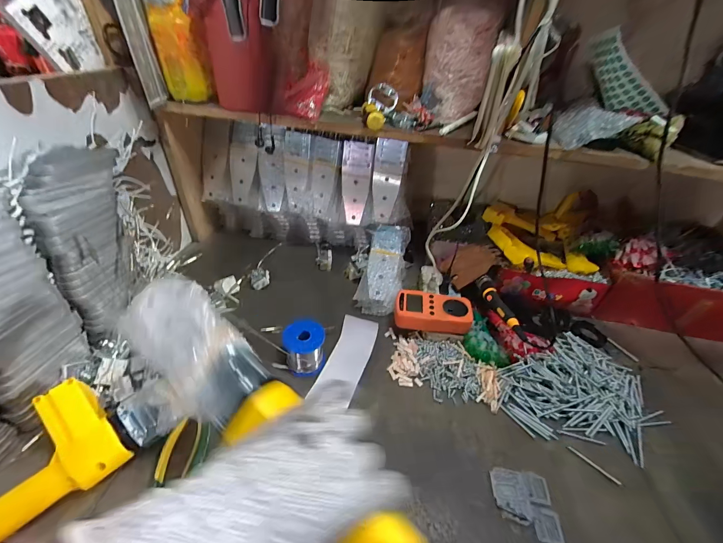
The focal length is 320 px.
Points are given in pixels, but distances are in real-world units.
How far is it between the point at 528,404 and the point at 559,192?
1.733 ft

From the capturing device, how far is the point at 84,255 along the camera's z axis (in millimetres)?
436

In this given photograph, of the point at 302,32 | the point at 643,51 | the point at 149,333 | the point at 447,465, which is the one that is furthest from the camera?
the point at 643,51

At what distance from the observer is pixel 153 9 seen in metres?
0.471

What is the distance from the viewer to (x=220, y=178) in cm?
69.8

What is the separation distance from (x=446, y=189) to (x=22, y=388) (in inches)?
32.31

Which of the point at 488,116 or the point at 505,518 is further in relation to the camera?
the point at 488,116

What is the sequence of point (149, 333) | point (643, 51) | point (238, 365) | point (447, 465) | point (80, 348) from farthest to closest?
point (643, 51)
point (80, 348)
point (447, 465)
point (149, 333)
point (238, 365)

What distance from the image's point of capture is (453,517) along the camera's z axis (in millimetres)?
368

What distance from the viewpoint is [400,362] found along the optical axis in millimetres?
517

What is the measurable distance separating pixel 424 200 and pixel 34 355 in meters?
0.773

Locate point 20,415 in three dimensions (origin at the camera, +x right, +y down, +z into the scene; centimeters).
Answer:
(-42.1, 17.8, 39.3)

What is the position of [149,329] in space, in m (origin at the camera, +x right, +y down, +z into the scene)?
(-0.199, 0.055, 0.299)

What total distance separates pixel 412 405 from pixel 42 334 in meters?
0.494

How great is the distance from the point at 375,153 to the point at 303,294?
36.8cm

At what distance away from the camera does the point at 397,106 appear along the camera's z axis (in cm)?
57.3

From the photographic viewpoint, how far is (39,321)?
0.391 metres

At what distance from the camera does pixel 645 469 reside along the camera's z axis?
1.386 feet

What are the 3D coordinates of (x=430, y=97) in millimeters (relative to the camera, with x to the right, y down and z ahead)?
(120, -300, 550)

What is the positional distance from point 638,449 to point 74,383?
0.726 metres

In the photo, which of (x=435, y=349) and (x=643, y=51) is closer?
(x=435, y=349)

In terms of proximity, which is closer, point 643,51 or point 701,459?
point 701,459

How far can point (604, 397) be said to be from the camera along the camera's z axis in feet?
1.547
